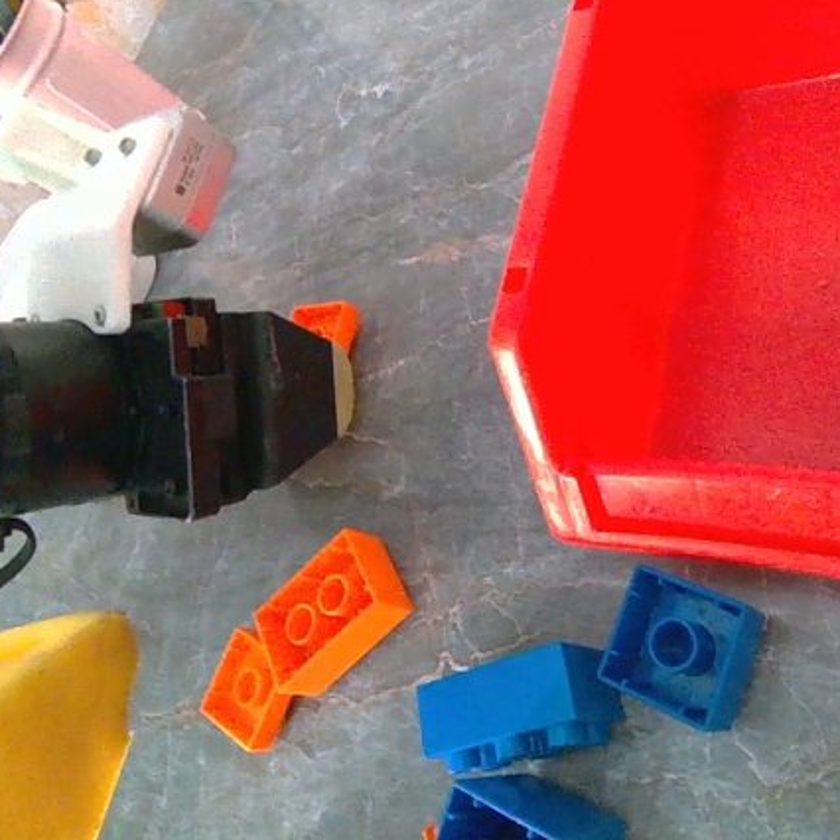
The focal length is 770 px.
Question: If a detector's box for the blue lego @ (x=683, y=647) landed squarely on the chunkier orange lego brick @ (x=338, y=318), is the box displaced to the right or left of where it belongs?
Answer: left

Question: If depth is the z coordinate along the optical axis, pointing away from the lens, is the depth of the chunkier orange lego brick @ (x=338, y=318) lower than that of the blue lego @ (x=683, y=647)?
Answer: no

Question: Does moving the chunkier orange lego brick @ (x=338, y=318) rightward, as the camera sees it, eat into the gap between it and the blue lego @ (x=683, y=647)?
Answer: yes

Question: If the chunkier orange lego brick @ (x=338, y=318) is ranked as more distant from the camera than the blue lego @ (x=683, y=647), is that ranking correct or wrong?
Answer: correct

